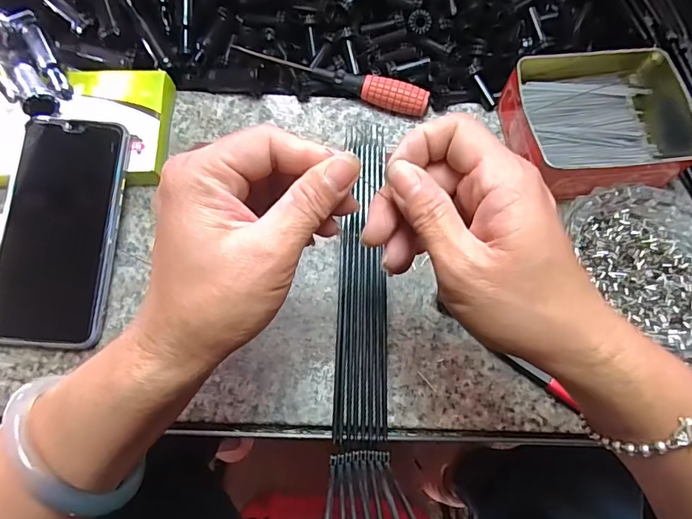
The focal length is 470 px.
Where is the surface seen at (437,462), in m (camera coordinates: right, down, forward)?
(0.163, 0.363, 0.846)

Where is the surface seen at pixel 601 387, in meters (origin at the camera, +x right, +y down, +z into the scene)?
(0.103, 0.051, 0.190)

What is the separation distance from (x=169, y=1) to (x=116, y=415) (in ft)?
1.12

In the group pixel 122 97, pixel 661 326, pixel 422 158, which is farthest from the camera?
pixel 122 97

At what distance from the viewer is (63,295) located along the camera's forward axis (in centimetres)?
34.0

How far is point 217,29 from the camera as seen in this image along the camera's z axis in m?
0.40

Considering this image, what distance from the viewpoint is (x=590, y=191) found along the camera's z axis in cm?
34.6

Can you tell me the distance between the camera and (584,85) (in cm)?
37.5

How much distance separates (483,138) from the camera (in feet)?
0.65

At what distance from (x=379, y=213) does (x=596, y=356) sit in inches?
4.26

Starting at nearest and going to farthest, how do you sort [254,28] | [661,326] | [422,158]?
[422,158] → [661,326] → [254,28]

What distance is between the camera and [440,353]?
0.32 metres

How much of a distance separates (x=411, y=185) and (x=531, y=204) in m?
0.05

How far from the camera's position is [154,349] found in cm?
18.5

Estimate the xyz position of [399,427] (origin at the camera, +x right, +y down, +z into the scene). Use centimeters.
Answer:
(3.4, 10.9, 30.7)

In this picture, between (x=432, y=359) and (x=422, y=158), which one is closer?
(x=422, y=158)

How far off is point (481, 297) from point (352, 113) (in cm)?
25.0

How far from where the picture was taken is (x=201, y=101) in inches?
15.35

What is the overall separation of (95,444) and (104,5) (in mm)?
341

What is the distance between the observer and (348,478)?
291 mm

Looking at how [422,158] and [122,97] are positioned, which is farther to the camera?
[122,97]

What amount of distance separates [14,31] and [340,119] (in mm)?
252
